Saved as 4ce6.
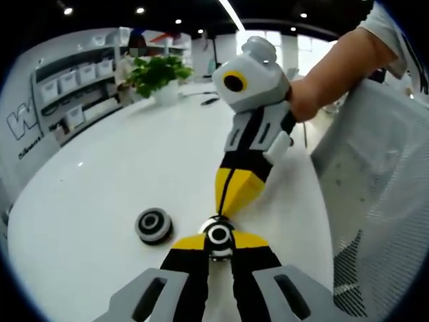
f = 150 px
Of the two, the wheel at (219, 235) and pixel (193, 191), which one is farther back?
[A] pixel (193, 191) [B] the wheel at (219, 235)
A
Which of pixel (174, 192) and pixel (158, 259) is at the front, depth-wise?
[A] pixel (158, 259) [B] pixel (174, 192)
A
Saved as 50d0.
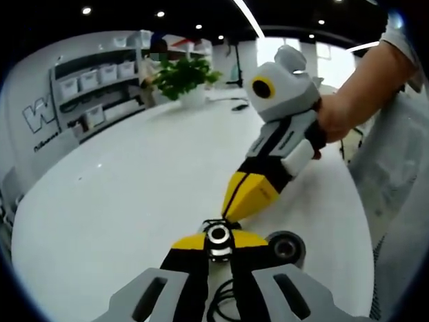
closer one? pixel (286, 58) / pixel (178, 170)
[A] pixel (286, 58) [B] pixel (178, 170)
A
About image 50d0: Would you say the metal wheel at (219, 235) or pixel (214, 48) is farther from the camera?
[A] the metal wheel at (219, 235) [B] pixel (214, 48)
B
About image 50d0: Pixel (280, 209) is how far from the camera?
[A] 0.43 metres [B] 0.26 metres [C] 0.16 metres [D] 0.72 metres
C
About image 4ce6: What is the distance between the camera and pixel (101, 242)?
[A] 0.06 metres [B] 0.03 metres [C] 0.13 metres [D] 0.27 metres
C
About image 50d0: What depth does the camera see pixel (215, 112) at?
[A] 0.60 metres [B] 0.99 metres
A
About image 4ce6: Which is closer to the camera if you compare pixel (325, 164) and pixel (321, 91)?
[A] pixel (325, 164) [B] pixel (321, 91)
B
